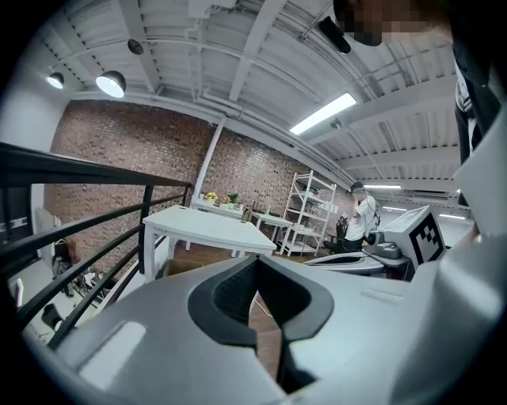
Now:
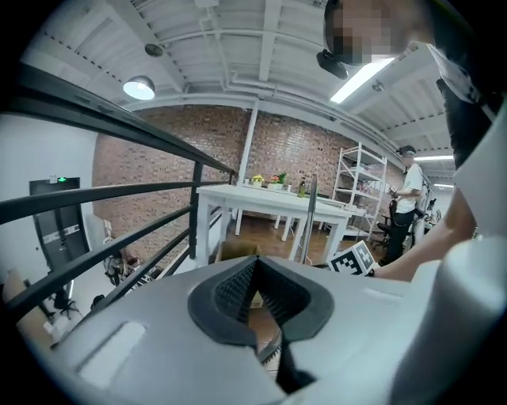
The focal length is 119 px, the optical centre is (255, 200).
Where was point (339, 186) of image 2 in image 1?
[290, 206]
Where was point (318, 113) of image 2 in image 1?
[279, 139]
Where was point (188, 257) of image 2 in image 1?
[139, 272]
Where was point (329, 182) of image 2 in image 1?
[281, 202]
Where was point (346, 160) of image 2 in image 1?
[298, 184]
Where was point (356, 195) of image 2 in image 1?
[303, 216]
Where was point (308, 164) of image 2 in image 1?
[263, 185]
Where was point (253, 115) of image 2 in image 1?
[217, 131]
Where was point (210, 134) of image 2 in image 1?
[172, 143]
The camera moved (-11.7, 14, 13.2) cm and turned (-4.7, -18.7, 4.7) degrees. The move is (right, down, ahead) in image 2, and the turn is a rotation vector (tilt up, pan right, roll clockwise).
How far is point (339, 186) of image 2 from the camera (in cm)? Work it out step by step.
Same point in image 1: (290, 206)
Lens distortion: too large to triangulate
Depth ≈ 243.6 cm
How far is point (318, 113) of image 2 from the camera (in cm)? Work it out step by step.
Same point in image 1: (279, 139)
Lens distortion: too large to triangulate
Depth ≈ 215.0 cm
